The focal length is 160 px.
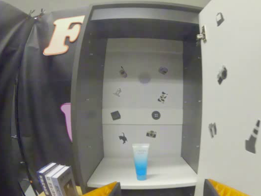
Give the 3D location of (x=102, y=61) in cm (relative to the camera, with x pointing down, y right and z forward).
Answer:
(-18.0, -12.4, 68.6)

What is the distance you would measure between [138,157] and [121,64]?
1.549ft

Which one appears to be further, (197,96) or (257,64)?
(197,96)

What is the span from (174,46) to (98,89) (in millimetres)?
420

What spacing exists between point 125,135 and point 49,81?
1.630 feet

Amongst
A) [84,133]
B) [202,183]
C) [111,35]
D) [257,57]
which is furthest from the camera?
[111,35]

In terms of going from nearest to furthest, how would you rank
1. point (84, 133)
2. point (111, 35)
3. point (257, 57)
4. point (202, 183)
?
point (257, 57) → point (202, 183) → point (84, 133) → point (111, 35)

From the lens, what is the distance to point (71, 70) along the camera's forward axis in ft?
2.484

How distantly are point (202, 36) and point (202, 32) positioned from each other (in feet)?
0.069

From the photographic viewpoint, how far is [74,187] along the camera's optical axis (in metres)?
0.652

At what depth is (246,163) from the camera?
0.659 ft

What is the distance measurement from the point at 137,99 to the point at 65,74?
389 mm

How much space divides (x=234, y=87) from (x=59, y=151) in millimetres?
795

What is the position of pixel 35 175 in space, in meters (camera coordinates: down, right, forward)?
(0.456, -0.572, 0.702)

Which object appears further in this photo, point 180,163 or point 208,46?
point 180,163

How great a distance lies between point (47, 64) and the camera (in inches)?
30.11

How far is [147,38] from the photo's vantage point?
28.92 inches

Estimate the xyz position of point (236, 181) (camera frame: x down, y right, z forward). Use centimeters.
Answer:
(17.6, 19.1, 21.4)

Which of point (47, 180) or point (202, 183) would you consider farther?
point (47, 180)

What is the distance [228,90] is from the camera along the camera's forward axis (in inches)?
11.30

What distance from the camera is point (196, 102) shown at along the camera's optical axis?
521 mm

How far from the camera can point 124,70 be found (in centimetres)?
72.2

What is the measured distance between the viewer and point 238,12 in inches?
9.32
